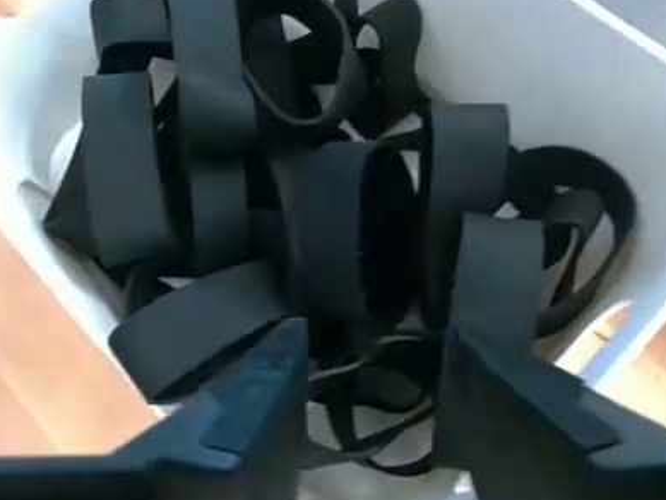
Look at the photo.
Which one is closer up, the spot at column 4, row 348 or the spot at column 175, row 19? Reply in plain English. Depth-wise, of the spot at column 4, row 348 and the spot at column 175, row 19, the nearer is the spot at column 175, row 19.
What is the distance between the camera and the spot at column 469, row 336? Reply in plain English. The spot at column 469, row 336 sits 9.3 cm from the camera.
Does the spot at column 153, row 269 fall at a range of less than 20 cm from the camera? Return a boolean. true
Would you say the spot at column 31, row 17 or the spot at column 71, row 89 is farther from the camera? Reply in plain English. Comparing the spot at column 71, row 89 and the spot at column 31, row 17, the more distant object is the spot at column 71, row 89.
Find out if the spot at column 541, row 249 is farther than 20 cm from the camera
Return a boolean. false
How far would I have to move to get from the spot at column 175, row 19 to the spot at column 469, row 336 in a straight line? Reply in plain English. Taking depth into account, the spot at column 175, row 19 and the spot at column 469, row 336 are 11.4 cm apart.
